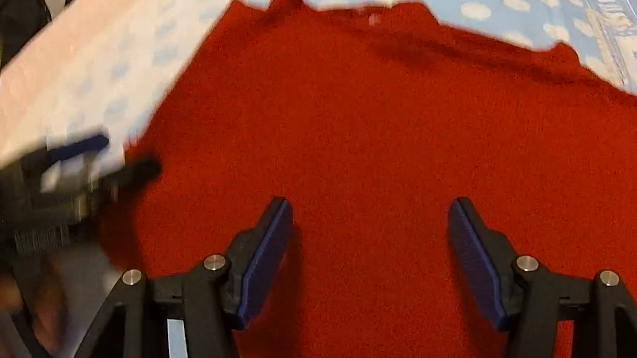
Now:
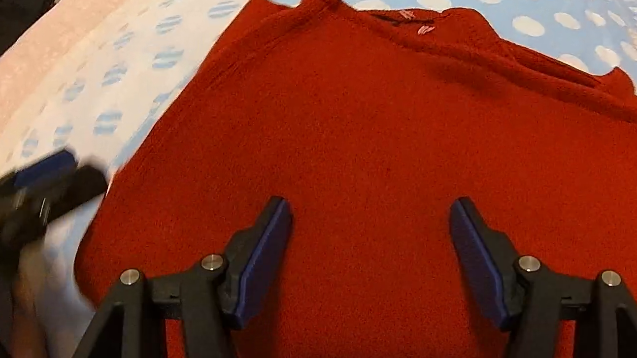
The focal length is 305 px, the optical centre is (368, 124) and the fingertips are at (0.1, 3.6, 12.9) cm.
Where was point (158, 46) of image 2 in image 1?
[155, 48]
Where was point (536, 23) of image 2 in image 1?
[484, 7]
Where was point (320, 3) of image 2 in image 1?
[286, 3]
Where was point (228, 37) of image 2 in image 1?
[211, 33]
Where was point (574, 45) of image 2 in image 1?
[521, 24]
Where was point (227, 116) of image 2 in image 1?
[217, 109]
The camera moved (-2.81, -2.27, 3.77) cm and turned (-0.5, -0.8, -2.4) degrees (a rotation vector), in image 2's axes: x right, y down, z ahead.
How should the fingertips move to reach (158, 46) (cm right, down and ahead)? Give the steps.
Same point in image 1: (155, 48)
Lens distortion: too large to triangulate
Estimated depth ≈ 21.3 cm
Right of the camera ≈ -18.3 cm
Down from the camera ≈ -6.8 cm
From the fingertips = (right, down, depth) - fingertips = (-18.3, -6.8, 21.3) - (0.1, 3.6, 12.9) = (-18.4, -10.4, 8.4) cm
Between the fingers? no
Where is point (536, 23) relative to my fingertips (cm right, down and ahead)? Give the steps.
Same point in image 1: (484, 7)
Lens distortion: too large to triangulate
Estimated depth ≈ 24.0 cm
Right of the camera ≈ 15.6 cm
Down from the camera ≈ -9.4 cm
From the fingertips = (right, down, depth) - fingertips = (15.6, -9.4, 24.0) - (0.1, 3.6, 12.9) = (15.5, -13.0, 11.1) cm
Between the fingers? no
